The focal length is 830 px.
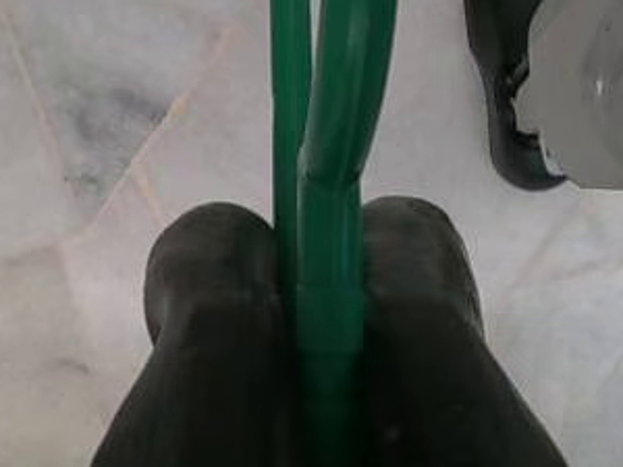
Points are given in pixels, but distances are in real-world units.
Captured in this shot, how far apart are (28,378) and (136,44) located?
285mm

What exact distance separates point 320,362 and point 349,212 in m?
0.014

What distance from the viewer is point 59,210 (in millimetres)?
627

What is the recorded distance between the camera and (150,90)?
0.597 m

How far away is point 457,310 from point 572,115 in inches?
12.72

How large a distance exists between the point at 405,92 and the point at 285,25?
19.88 inches

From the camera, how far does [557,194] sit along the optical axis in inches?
23.99

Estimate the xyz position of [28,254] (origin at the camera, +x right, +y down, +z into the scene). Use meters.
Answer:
(-0.223, 0.017, 0.638)

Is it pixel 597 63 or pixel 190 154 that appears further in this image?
pixel 190 154

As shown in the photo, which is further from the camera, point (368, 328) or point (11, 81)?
point (11, 81)

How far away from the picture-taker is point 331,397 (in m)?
0.071

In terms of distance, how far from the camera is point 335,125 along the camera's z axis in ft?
0.244

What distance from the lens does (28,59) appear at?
1.957 feet

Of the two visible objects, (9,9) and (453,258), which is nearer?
(453,258)

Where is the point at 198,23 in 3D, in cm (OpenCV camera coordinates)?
(-8.0, -14.8, 57.9)

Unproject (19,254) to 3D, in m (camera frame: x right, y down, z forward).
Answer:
(-0.230, 0.017, 0.638)

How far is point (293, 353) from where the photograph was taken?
0.240 ft

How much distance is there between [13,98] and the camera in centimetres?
60.6

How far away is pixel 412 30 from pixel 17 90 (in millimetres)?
294

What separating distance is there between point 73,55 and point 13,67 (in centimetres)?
4.8

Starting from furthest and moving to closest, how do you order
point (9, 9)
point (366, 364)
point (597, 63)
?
point (9, 9), point (597, 63), point (366, 364)

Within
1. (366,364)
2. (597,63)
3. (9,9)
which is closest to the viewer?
(366,364)

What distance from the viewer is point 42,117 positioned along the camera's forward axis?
0.608 m
